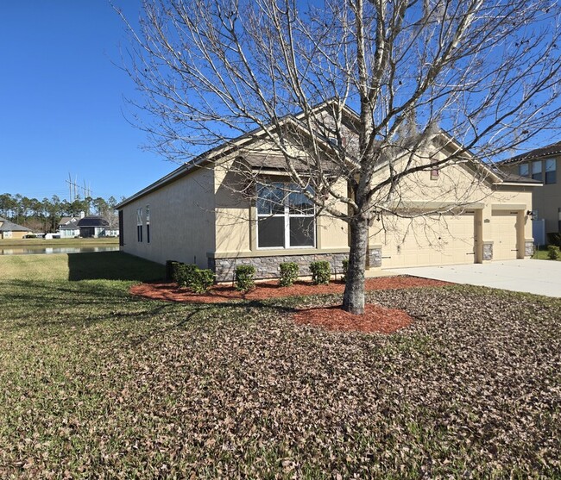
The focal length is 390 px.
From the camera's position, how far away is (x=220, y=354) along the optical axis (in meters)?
5.15

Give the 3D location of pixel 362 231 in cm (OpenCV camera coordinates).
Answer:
(142, -15, 675)

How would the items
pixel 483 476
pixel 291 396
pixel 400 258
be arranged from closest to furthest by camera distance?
1. pixel 483 476
2. pixel 291 396
3. pixel 400 258

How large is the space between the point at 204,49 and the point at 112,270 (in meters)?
11.7

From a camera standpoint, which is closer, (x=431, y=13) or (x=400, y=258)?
(x=431, y=13)

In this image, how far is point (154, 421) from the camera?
11.5ft

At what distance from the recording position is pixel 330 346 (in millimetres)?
5461

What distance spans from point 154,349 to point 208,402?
184 centimetres

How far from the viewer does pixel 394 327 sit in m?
6.36

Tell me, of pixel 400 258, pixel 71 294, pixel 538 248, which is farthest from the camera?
pixel 538 248

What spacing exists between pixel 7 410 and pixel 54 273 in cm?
1193

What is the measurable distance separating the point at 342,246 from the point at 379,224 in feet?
8.24

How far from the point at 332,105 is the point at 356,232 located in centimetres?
238

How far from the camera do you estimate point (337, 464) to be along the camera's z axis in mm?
2926

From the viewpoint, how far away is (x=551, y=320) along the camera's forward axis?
6918mm

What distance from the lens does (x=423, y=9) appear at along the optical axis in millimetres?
5535

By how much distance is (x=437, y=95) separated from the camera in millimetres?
5871

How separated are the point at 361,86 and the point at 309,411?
182 inches

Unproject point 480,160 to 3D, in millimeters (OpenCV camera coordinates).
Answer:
(3155, -1254, 6102)

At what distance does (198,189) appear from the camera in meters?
11.9

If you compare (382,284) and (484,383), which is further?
(382,284)

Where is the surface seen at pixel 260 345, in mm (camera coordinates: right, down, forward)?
(-288, 1508, 5488)

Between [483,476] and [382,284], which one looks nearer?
[483,476]
